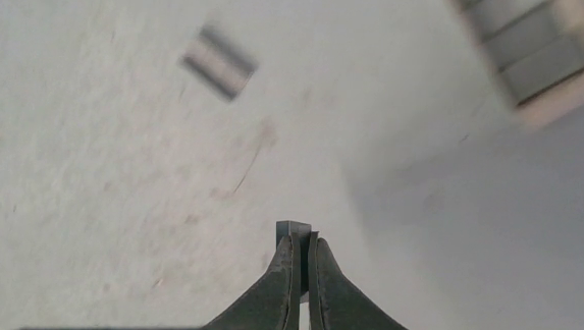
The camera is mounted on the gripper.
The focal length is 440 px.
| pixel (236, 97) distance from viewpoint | 17.8 cm |
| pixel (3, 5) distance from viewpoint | 19.0 cm |
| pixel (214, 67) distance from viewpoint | 17.7 cm |
